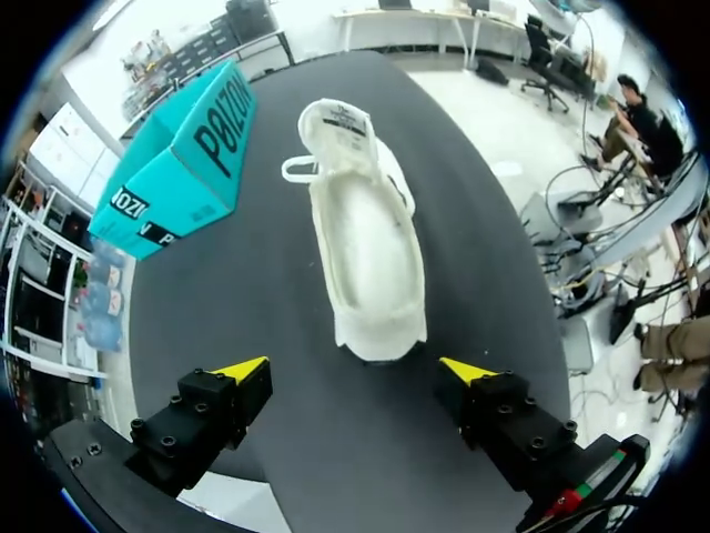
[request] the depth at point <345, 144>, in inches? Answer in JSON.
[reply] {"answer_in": 6.1}
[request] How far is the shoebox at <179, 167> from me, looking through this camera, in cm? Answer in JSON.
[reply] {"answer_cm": 20.5}
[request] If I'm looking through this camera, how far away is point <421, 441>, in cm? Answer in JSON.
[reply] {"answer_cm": 19.1}
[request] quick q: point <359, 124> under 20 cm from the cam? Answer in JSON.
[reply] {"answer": true}
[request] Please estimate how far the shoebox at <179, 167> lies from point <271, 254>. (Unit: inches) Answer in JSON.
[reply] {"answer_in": 6.8}
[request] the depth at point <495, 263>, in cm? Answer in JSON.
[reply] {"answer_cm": 24.1}
